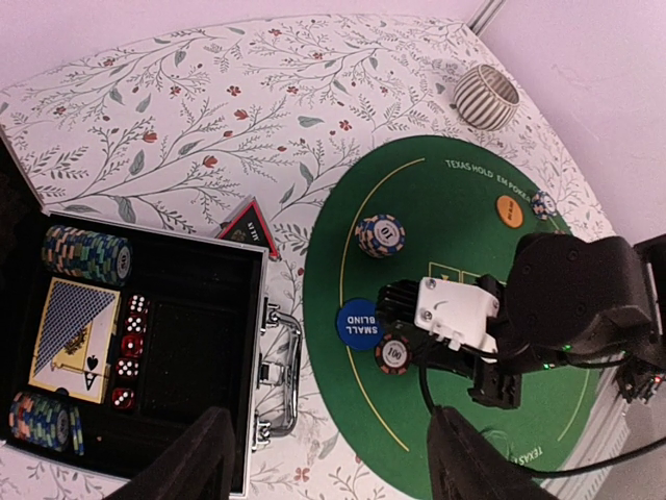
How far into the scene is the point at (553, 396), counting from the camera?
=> 37 centimetres
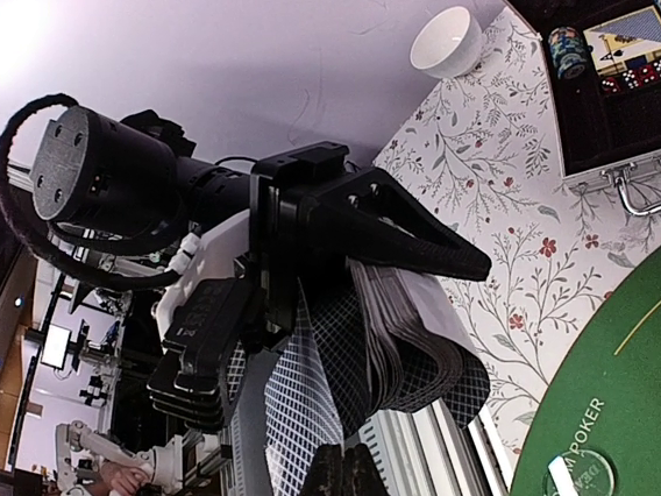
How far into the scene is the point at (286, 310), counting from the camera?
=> 18 centimetres
